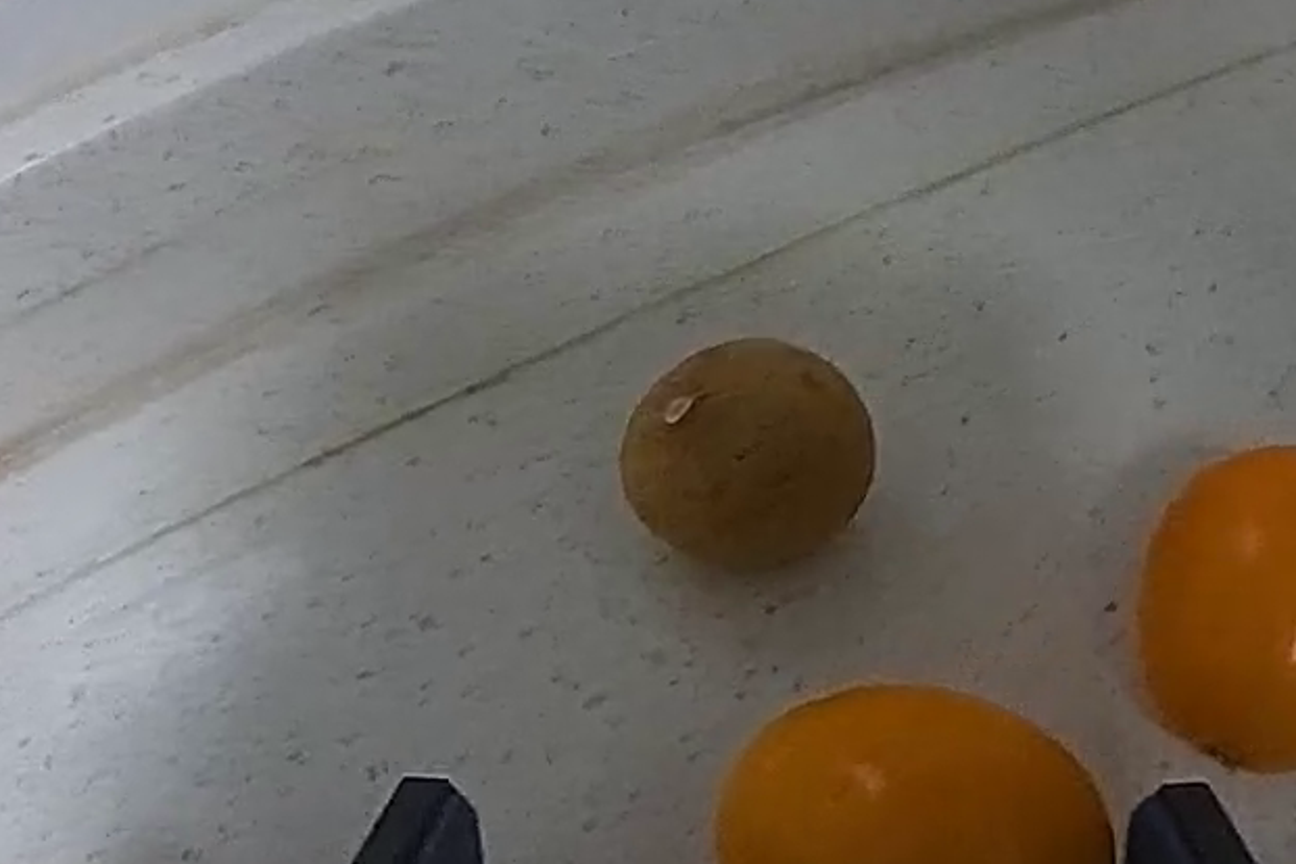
Operator: open gripper how much for the brown kiwi at pixel 752,439, in cm?
Robot: Just about 3 centimeters.
Operator: How far do you reckon the small orange at pixel 915,852 is from the brown kiwi at pixel 752,439, in cm?
Robot: That's roughly 5 centimeters.
Operator: Depth to the small orange at pixel 915,852, please. Measure in cm.
Robot: The small orange at pixel 915,852 sits about 10 centimeters away.
